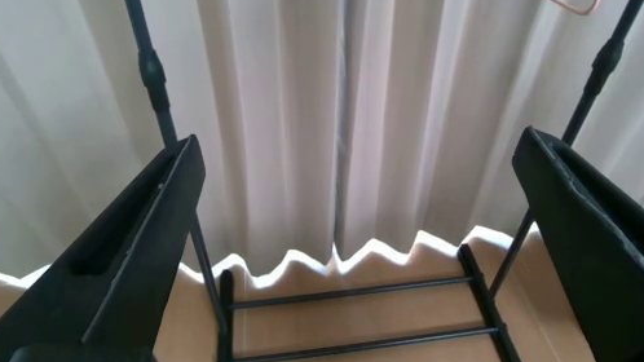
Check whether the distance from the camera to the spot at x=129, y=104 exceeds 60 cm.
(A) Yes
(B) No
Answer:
A
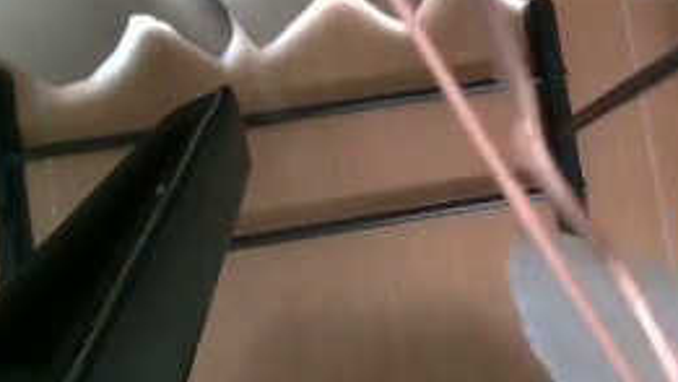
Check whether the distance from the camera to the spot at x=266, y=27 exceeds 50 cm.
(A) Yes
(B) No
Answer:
A
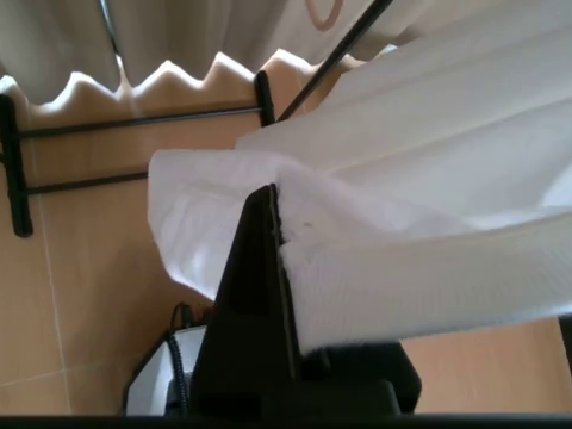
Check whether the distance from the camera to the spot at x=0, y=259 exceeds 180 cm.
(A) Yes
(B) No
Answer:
B
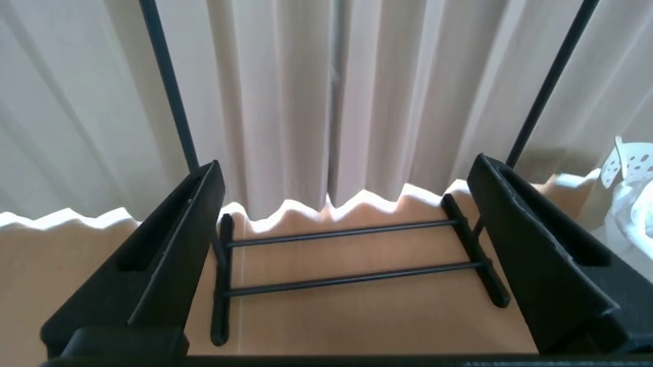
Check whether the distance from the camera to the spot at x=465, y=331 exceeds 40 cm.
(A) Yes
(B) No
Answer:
A
